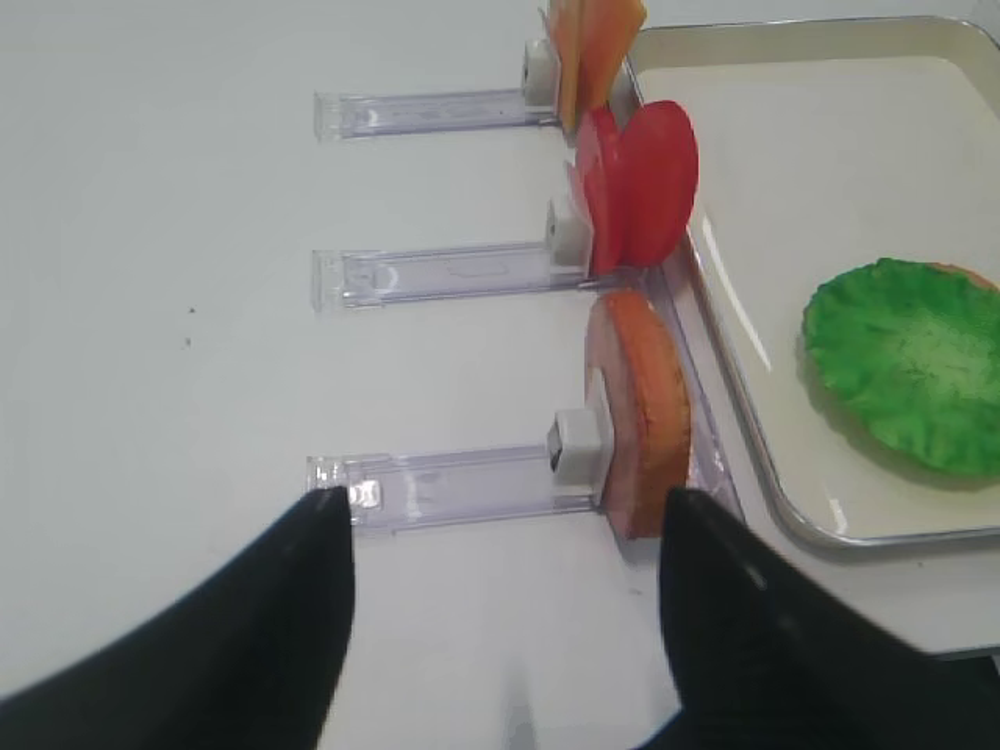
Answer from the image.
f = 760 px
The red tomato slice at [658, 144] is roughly 3.2 cm across.
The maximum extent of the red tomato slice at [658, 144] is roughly 7.8 cm.
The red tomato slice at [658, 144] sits 36.5 cm from the camera.
